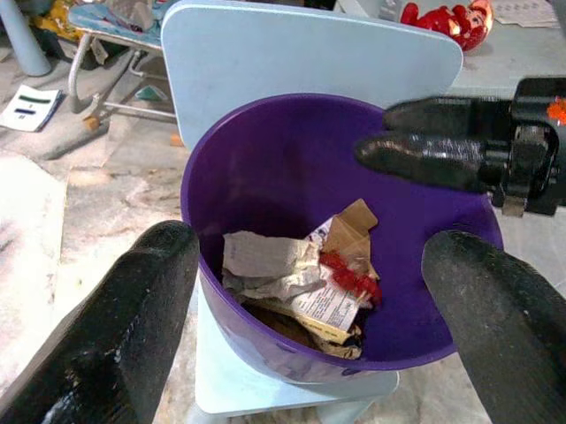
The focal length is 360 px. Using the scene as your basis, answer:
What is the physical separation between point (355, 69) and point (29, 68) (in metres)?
1.184

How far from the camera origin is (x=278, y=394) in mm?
478

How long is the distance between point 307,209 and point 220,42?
0.236m

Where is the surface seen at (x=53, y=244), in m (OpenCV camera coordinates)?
(-0.546, 0.080, 0.847)

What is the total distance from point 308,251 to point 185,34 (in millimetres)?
301

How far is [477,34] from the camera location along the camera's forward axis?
760 millimetres

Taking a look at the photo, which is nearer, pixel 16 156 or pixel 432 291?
pixel 432 291

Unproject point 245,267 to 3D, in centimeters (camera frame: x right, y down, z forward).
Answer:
(-4.9, 7.0, 44.2)

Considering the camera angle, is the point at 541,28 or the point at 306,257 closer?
the point at 306,257

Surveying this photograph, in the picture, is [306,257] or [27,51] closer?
[306,257]

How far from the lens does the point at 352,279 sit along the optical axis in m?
0.466

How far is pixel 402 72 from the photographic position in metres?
0.449

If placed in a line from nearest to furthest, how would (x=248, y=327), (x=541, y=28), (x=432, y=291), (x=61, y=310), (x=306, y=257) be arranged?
(x=432, y=291) → (x=248, y=327) → (x=306, y=257) → (x=61, y=310) → (x=541, y=28)

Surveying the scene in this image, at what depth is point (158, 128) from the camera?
1134 mm

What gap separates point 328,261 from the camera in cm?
48.6

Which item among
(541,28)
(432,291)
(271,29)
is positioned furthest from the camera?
(541,28)

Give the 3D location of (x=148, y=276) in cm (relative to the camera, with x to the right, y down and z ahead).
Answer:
(-2.6, 1.3, 6.9)

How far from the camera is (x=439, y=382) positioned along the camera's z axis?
813 millimetres

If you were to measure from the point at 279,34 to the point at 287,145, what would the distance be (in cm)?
12.1

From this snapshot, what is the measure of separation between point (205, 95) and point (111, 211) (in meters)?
0.621

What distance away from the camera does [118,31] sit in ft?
2.639

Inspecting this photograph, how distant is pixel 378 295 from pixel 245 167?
0.235 metres

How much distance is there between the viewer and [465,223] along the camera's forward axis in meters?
0.367
